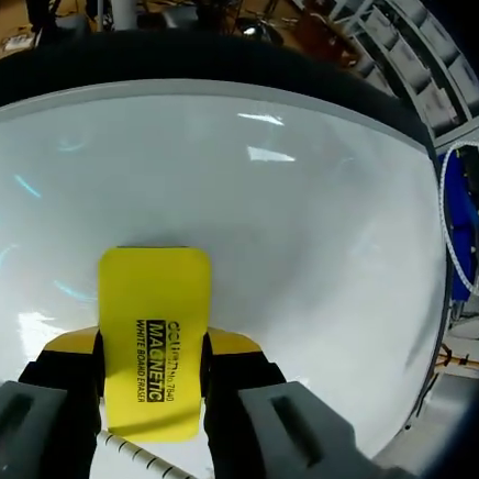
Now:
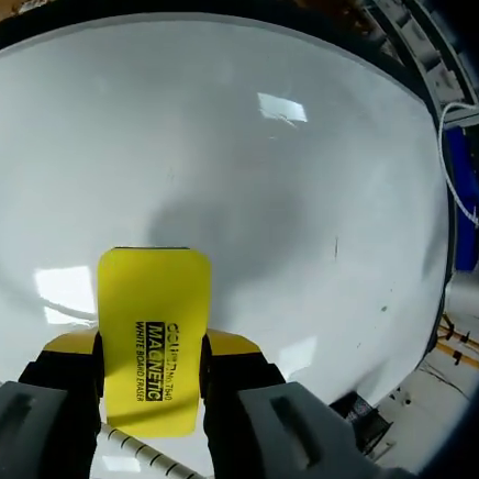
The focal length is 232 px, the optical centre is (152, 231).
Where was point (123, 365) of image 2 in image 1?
moved
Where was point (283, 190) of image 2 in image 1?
hidden
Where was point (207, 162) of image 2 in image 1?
hidden
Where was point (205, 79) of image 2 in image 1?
[68, 217]
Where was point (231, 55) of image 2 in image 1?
[115, 162]
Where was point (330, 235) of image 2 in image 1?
hidden
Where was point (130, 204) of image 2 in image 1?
out of view
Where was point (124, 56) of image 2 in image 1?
out of view
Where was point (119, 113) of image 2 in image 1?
out of view
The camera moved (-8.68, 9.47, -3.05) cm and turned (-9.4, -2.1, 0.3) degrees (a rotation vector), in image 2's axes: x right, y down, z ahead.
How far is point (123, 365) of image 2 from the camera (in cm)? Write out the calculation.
Match in image 1: it moved, so can't triangulate
Depth ≈ 8.6 cm
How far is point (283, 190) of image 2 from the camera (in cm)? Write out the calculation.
Match in image 1: hidden, so can't triangulate
Depth ≈ 15.9 cm
